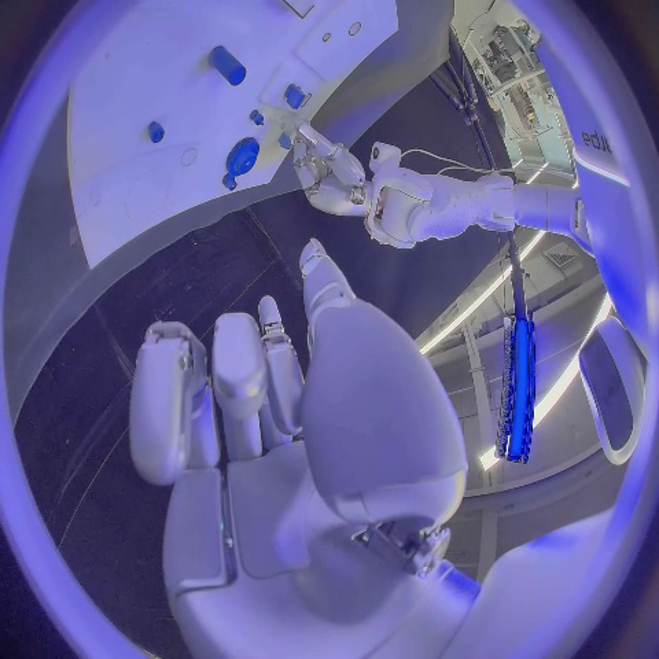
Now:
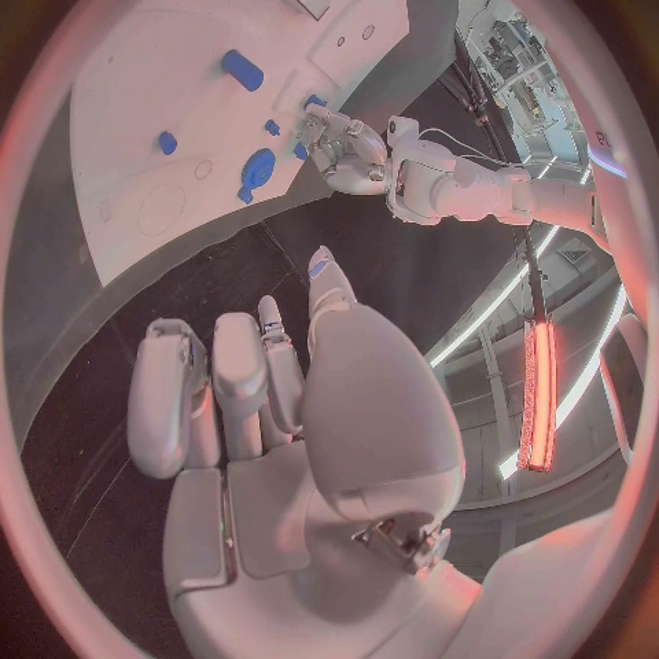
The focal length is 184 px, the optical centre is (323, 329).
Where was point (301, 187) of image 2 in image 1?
[285, 176]
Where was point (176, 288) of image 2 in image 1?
[161, 274]
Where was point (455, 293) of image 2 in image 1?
[438, 286]
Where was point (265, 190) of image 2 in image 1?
[249, 177]
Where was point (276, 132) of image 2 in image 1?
[260, 122]
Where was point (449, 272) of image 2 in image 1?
[433, 266]
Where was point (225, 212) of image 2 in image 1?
[210, 197]
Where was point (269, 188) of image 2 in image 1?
[253, 176]
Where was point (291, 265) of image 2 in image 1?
[277, 253]
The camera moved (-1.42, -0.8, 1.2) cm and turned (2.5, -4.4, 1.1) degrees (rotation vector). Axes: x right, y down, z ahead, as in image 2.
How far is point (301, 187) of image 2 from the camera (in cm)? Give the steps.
Same point in image 1: (285, 176)
Lens distortion: too large to triangulate
Depth ≈ 44.5 cm
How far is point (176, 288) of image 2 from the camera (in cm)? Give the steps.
Same point in image 1: (161, 274)
Lens distortion: too large to triangulate
Depth ≈ 58.6 cm
